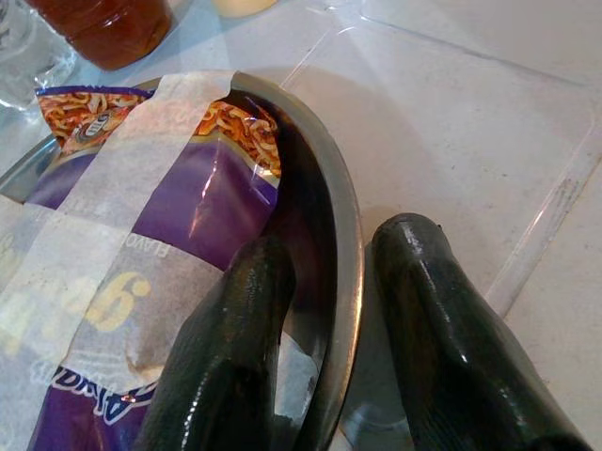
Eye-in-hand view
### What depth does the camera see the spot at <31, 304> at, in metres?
0.104 metres

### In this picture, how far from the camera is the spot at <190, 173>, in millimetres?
113 millimetres

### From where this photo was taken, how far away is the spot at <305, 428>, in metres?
0.067 metres

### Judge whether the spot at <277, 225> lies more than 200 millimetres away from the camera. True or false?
false

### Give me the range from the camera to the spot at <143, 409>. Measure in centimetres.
8.5 centimetres

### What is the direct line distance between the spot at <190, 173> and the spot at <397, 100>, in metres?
0.073 metres

